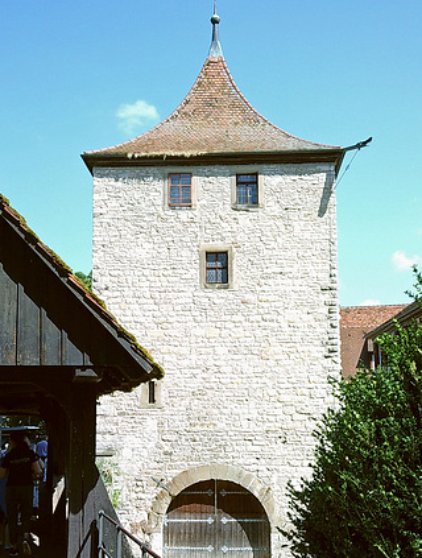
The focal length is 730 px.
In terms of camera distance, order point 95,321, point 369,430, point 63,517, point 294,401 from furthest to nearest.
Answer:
point 294,401 → point 63,517 → point 95,321 → point 369,430

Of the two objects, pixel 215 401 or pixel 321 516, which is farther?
pixel 215 401

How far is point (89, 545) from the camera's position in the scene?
633 centimetres

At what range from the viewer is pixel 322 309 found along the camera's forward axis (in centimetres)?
1766

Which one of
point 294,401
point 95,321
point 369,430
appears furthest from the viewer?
point 294,401

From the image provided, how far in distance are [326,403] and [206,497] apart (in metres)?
3.71

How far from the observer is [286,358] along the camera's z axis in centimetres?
1739

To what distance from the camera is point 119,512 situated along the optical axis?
16.9 metres

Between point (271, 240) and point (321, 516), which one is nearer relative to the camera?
point (321, 516)

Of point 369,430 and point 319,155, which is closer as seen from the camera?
point 369,430

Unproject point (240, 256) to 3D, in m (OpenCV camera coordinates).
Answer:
(0.73, -0.55, 18.05)

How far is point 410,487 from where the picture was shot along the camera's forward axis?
3678 millimetres

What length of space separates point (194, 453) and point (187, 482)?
697mm

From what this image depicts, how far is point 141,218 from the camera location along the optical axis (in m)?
18.4

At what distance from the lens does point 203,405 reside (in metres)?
17.2

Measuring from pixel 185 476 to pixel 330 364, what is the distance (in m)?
4.35

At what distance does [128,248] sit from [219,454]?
18.1ft

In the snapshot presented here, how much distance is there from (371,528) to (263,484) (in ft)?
45.0

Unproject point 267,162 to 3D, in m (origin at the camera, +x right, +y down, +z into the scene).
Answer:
(1.41, -2.91, 18.60)

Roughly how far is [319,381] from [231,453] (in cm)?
269

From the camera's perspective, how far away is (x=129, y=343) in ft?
20.1

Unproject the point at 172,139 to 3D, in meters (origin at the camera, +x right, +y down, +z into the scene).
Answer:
(-1.03, -3.69, 19.60)

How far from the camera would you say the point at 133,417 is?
17346 mm
